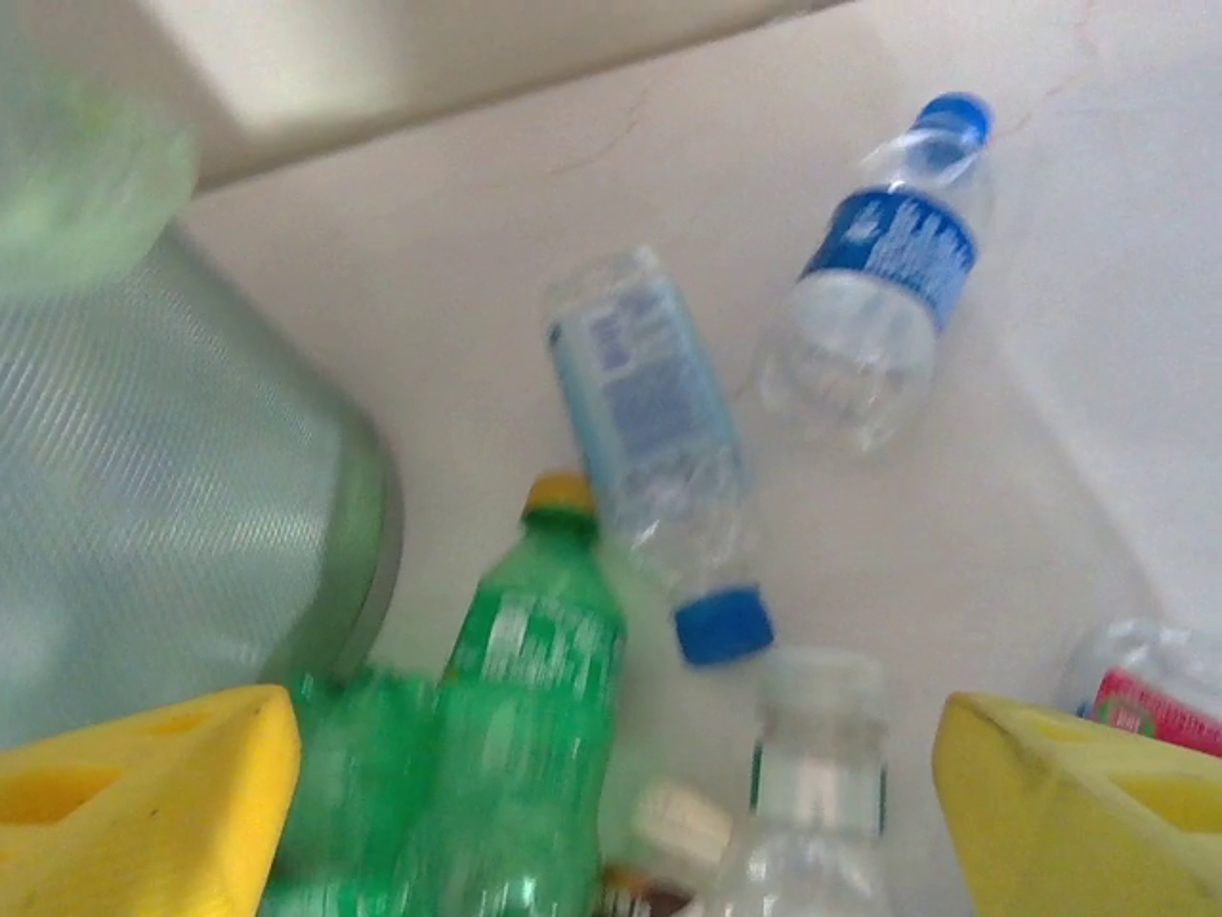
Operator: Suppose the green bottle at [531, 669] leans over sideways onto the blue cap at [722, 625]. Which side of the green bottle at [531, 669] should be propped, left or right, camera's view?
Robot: Right
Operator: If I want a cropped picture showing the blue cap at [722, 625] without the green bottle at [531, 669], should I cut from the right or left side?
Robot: Left
